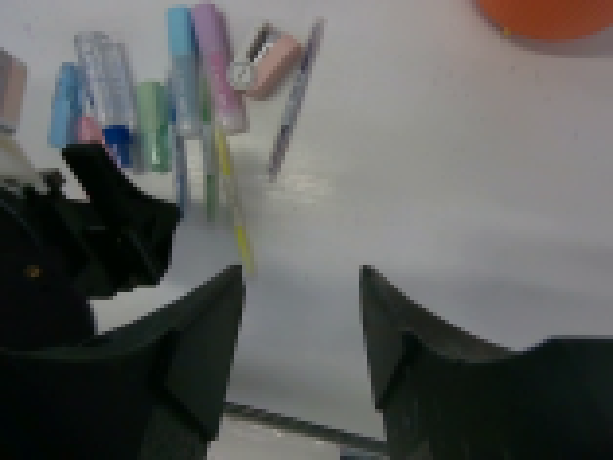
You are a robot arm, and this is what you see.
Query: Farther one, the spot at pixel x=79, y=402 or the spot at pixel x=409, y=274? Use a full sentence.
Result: Of the two, the spot at pixel x=79, y=402 and the spot at pixel x=409, y=274, the farther is the spot at pixel x=409, y=274.
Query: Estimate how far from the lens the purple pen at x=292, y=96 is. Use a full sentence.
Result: The z-distance from the camera to the purple pen at x=292, y=96 is 34 cm.
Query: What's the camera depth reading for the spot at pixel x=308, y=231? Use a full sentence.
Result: The spot at pixel x=308, y=231 appears at a camera distance of 35 cm.
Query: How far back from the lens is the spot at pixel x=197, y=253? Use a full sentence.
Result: The spot at pixel x=197, y=253 appears at a camera distance of 36 cm.
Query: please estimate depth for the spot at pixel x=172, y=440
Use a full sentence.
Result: The z-distance from the camera to the spot at pixel x=172, y=440 is 8 cm.
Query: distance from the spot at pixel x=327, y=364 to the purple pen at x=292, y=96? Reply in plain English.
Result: Straight-line distance, the spot at pixel x=327, y=364 to the purple pen at x=292, y=96: 25 cm.
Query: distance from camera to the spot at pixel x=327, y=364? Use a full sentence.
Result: The estimated depth of the spot at pixel x=327, y=364 from the camera is 35 cm.
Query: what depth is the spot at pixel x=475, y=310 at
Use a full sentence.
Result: From the viewpoint of this photo, the spot at pixel x=475, y=310 is 33 cm away.
